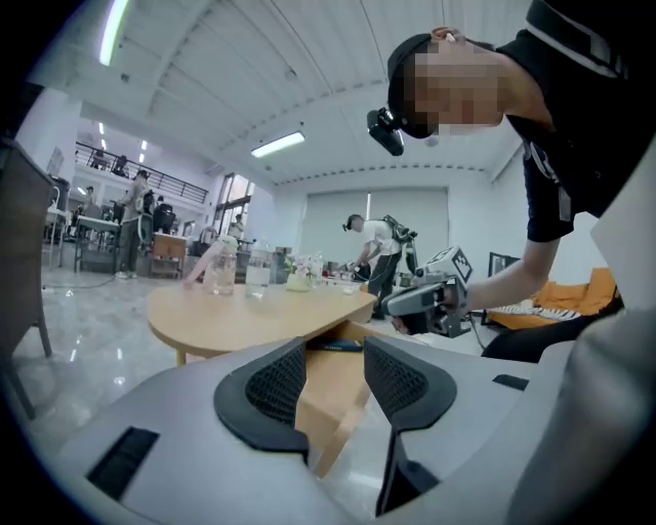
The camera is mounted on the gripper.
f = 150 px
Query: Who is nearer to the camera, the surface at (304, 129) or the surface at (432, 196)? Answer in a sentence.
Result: Between the surface at (432, 196) and the surface at (304, 129), the nearer to the camera turns out to be the surface at (304, 129).
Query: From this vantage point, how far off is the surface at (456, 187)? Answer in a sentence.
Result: In this image, the depth of the surface at (456, 187) is roughly 2.51 m.
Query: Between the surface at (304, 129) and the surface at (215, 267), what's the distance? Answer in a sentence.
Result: The direct distance between the surface at (304, 129) and the surface at (215, 267) works out to 2.94 m.
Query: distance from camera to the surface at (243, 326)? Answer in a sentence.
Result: From where the picture was taken, the surface at (243, 326) is about 0.26 m away.
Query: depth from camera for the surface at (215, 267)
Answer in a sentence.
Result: The surface at (215, 267) appears at a camera distance of 0.41 m.
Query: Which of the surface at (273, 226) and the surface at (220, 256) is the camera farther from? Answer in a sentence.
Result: Depth comparison of the surface at (273, 226) and the surface at (220, 256): the farther is the surface at (273, 226).
